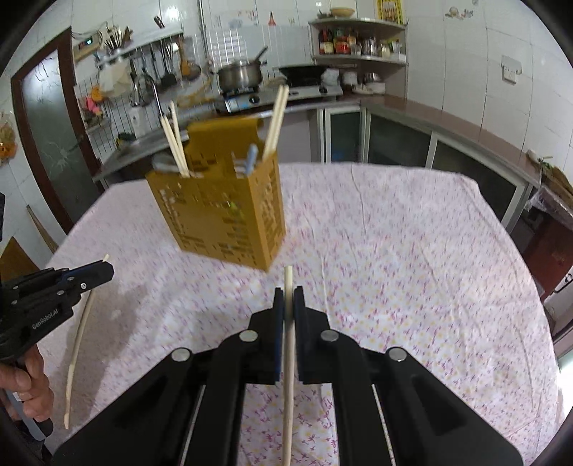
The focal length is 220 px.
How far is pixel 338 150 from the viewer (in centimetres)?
131.8

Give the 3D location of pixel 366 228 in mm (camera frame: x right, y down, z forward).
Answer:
(117, -10, 313)

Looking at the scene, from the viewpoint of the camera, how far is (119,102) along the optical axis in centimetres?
93.3

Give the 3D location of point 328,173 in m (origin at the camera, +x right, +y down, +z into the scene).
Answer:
(0.086, -0.128, 0.439)

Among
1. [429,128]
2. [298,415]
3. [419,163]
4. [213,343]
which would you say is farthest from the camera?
[419,163]

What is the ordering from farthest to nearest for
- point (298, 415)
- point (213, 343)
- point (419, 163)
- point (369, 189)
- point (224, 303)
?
point (419, 163)
point (369, 189)
point (224, 303)
point (213, 343)
point (298, 415)

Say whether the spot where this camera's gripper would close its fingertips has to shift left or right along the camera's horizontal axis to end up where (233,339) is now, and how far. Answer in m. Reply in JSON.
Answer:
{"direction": "left", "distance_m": 0.022}

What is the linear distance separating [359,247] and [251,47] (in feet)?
5.305

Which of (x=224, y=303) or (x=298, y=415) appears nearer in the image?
(x=298, y=415)

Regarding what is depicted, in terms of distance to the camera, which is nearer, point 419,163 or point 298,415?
point 298,415

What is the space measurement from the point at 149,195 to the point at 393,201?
53.6 cm

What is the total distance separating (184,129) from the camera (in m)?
0.937

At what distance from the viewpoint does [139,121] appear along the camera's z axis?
1.048m

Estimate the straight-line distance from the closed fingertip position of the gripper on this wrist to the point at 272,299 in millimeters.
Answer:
124

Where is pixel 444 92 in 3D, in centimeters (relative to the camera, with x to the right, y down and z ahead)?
(110.7, -100.7, 100.3)

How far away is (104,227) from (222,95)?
1.031m

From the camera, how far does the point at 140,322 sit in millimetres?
225

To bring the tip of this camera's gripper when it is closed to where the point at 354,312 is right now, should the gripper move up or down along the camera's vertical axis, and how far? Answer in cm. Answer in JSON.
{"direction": "down", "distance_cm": 4.7}

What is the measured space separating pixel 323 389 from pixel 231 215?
0.199 meters

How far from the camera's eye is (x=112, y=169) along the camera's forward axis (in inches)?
29.52

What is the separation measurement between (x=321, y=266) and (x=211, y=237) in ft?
0.472

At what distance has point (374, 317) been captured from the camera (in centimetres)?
21.3

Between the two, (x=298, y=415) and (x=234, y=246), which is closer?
(x=298, y=415)

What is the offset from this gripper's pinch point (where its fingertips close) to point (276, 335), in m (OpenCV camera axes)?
(-0.005, 0.005, -0.045)

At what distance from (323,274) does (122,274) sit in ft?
1.041

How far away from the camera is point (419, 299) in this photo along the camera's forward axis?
0.218m

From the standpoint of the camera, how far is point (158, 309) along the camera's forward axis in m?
0.241
